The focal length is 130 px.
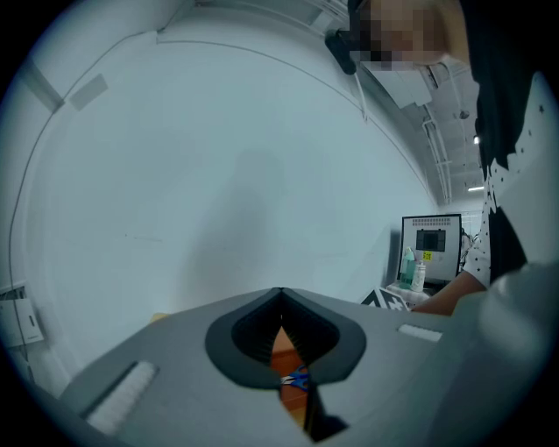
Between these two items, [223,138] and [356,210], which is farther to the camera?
[356,210]

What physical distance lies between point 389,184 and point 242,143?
3.756ft

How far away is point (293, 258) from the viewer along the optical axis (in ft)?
1.65

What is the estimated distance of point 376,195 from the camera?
2.551ft

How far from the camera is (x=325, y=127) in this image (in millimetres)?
614

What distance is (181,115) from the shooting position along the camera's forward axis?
1.128ft

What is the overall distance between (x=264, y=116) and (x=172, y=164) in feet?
1.36

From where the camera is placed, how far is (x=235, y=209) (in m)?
0.42

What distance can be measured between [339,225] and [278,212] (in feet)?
1.07

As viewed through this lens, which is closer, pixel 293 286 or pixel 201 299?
pixel 201 299

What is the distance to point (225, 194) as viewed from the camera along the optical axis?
1.356 feet

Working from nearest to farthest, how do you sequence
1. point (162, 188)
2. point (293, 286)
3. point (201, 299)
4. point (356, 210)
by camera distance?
1. point (162, 188)
2. point (201, 299)
3. point (293, 286)
4. point (356, 210)

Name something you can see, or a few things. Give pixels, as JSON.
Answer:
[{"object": "monitor", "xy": [430, 245]}, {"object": "blue handles", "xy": [299, 380]}]

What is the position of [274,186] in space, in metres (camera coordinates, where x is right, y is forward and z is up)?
(-0.018, 0.484, 0.140)

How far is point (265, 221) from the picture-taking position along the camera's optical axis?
464 mm

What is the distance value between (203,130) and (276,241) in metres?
0.49

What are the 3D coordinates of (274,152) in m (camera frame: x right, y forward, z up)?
(-0.019, 0.488, 0.281)

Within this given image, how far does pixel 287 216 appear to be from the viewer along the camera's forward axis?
1.640 feet
